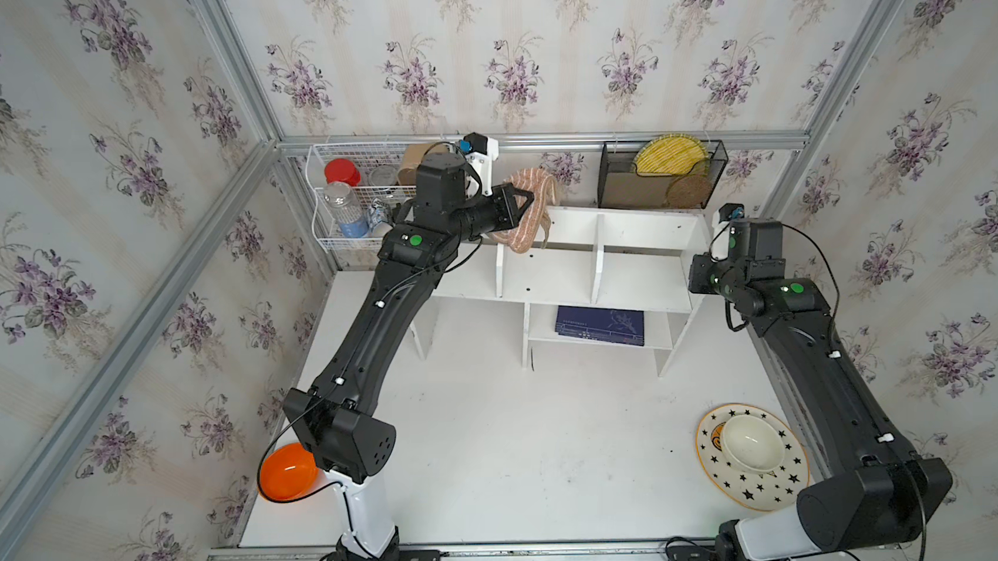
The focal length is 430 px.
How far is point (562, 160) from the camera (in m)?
1.040
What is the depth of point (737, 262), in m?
0.603
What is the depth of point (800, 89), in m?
0.910
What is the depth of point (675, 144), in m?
0.942
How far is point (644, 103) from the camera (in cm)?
94.0
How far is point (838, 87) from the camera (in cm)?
87.1
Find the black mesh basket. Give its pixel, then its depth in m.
(620, 188), 0.973 m
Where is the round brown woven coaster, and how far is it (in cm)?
(686, 191), 99.1 cm
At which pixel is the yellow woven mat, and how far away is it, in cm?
(664, 156), 96.7 cm
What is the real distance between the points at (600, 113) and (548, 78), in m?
0.141
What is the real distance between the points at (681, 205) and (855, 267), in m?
0.377
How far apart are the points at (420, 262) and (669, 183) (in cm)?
67.9
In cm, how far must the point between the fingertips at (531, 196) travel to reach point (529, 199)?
1.6
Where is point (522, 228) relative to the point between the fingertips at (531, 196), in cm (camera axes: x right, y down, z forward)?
-1.5, 5.8, -2.0
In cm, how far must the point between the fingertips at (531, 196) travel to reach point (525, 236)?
7.3
